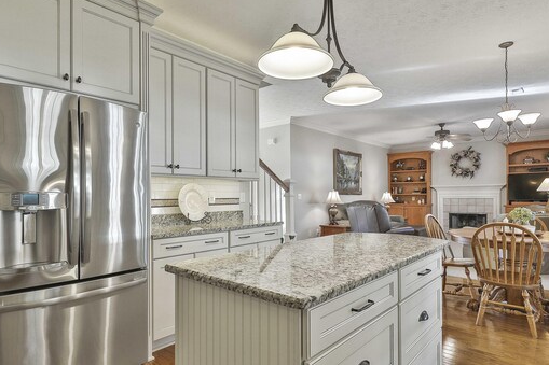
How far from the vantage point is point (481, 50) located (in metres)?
3.66

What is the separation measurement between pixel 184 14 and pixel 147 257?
1.97 meters

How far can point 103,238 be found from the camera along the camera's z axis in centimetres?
207

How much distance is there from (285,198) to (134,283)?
334 cm

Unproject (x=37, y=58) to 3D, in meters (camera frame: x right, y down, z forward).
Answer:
(-1.35, -0.70, 1.93)

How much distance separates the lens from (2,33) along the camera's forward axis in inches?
71.2

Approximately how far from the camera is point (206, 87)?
129 inches

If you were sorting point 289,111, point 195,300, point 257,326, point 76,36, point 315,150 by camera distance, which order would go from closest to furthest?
point 257,326 → point 195,300 → point 76,36 → point 289,111 → point 315,150

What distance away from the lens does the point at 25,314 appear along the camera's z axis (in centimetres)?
174

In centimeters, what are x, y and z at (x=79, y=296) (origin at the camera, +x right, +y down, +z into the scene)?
(-115, 67, 193)

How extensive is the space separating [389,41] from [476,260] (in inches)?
86.9

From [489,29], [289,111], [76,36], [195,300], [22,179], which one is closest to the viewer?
[195,300]

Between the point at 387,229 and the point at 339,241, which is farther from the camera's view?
the point at 387,229

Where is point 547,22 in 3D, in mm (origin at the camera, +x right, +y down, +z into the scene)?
(2315, -1359, 3107)

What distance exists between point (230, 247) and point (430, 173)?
27.1 ft

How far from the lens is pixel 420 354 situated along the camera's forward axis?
1733mm

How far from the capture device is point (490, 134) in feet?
27.8

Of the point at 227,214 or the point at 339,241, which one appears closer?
the point at 339,241

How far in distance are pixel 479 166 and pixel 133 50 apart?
920 cm

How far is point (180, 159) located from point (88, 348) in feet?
5.28

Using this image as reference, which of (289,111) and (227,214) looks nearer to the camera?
(227,214)

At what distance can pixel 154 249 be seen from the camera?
2.49 metres

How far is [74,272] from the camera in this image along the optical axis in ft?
6.34
